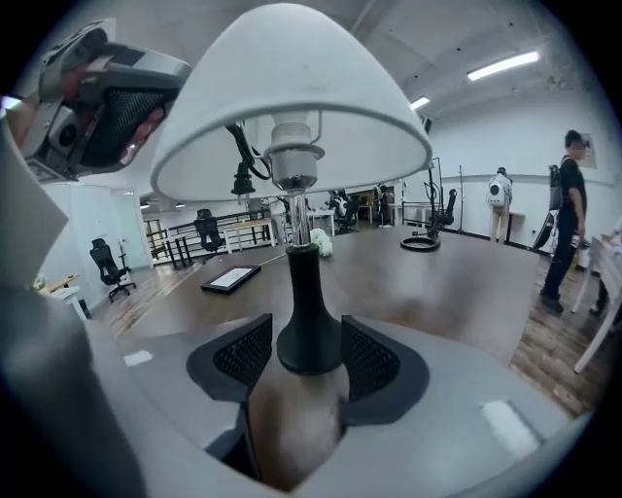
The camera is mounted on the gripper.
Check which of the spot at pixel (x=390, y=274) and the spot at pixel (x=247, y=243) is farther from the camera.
spot at pixel (x=247, y=243)
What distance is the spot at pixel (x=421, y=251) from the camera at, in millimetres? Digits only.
418
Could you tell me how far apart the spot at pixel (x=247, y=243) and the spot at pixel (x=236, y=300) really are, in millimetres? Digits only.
3787
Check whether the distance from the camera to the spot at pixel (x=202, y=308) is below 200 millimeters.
no
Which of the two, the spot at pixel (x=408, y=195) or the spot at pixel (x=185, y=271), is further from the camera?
spot at pixel (x=408, y=195)
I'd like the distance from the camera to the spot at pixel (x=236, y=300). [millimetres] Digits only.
287
